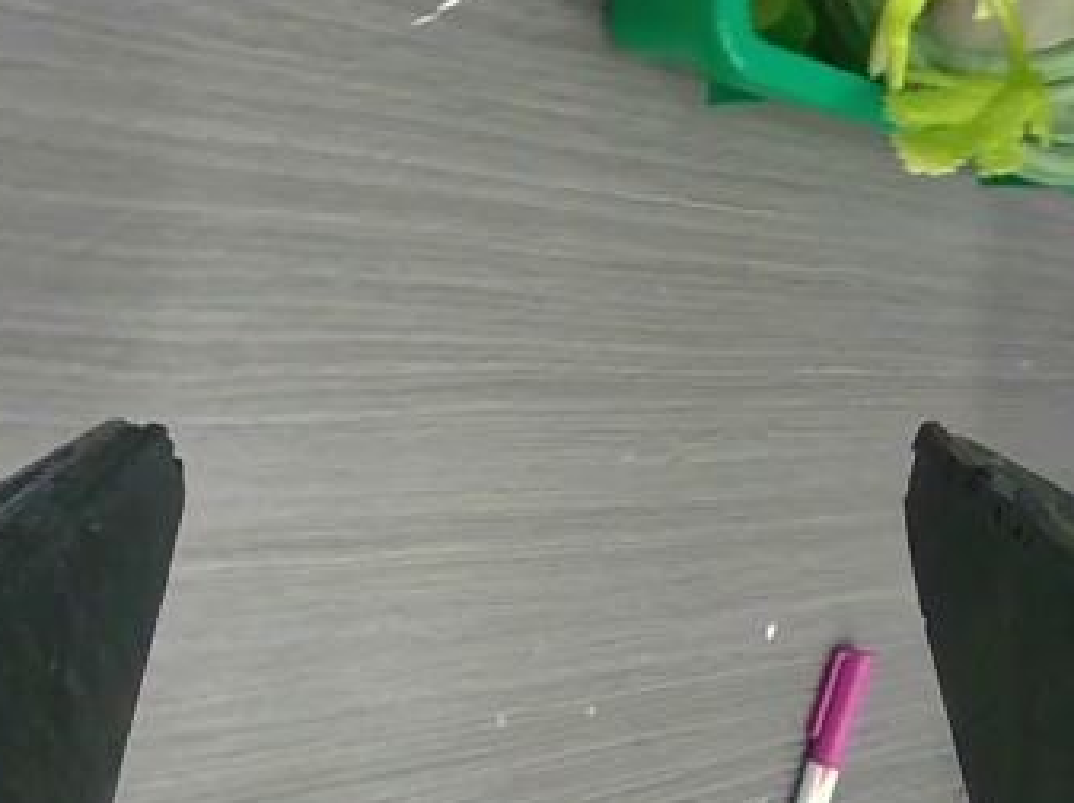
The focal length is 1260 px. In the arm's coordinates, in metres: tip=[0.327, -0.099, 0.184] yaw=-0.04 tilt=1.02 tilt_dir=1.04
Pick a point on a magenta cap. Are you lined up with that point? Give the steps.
Magenta cap: pixel (852, 667)
Spot straight below the gripper: (83, 356)
Gap right in the image ≈ 0.269 m
Gap up in the image ≈ -0.125 m
Image right, in the arm's axes = (cos(yaw), sin(yaw)) = (cos(-0.04), sin(-0.04)) = (0.999, -0.040)
Image up, in the arm's axes = (-sin(yaw), cos(yaw)) = (0.040, 0.999)
Move = gap right * image right + gap up * image up = 0.269 * (0.999, -0.040) + (-0.125) * (0.040, 0.999) = (0.264, -0.136) m
Target = tip + move = (0.327, -0.099) + (0.264, -0.136) = (0.591, -0.235) m
Length of the move = sqrt(0.264^2 + (-0.136)^2) = 0.297 m
Lined up (within 0.02 m)? 0.297 >= 0.02, so no
